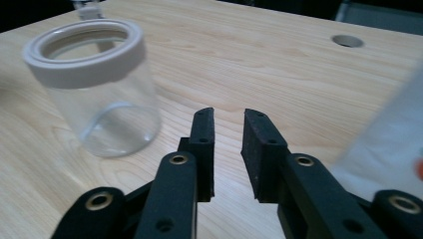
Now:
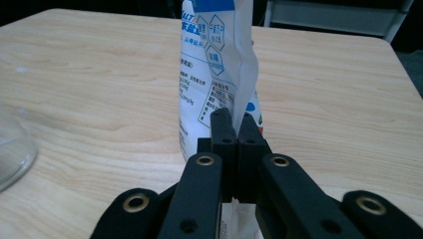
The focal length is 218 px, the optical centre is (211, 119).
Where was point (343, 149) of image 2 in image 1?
out of view
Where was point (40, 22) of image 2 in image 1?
[136, 0]
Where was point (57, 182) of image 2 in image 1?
hidden
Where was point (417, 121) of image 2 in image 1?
out of view
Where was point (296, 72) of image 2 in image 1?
out of view
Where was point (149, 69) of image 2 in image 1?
[253, 55]
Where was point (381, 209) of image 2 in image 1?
on the gripper
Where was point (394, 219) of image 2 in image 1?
on the gripper
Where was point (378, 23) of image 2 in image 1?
out of view
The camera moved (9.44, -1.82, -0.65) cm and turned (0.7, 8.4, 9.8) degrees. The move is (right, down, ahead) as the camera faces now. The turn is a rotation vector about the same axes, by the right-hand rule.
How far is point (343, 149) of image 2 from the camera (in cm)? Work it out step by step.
Same point in image 1: out of view, so can't triangulate
Depth by eye ≈ 21.0 cm
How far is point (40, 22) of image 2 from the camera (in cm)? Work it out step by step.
Same point in image 1: (136, 0)
Lens distortion: small
With the camera's turn undone = (136, 0) rotated by (-0.7, -8.4, -9.8) degrees = (78, 13)
Shift in x = 78 − 40 = 38 px
Pixels from centre = 78 − 211 = -133 px
Depth = (focal length × move right − pixels from centre × move ahead) ÷ shift = (218 × 9.44 − (-133) × (-0.65)) ÷ 38 = (2057.92 − 86.45) ÷ 38 = 1971.47 ÷ 38 = 51.9 cm
